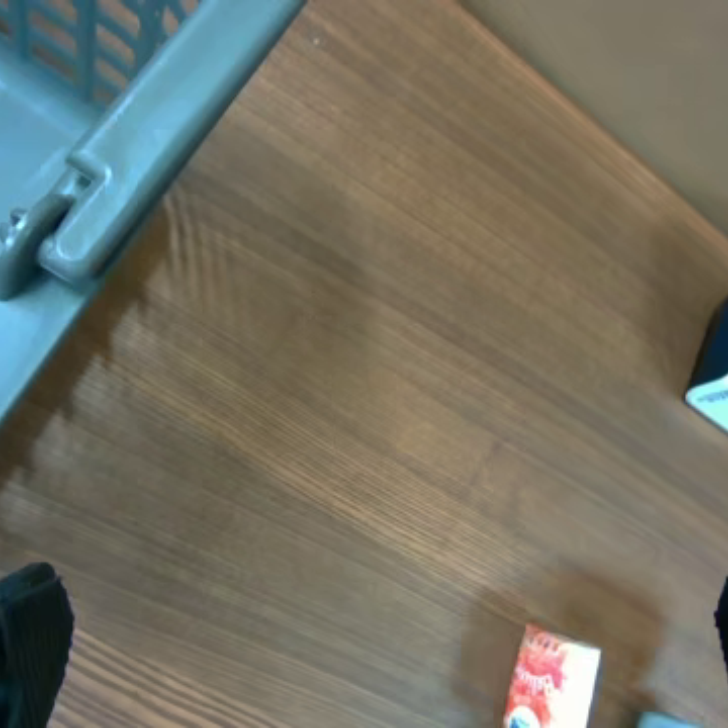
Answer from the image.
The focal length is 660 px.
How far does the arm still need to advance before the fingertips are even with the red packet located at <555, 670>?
Approx. 0.220 metres.

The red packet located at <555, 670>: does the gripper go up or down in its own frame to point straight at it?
Down.

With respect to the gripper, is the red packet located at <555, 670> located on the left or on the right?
Right.

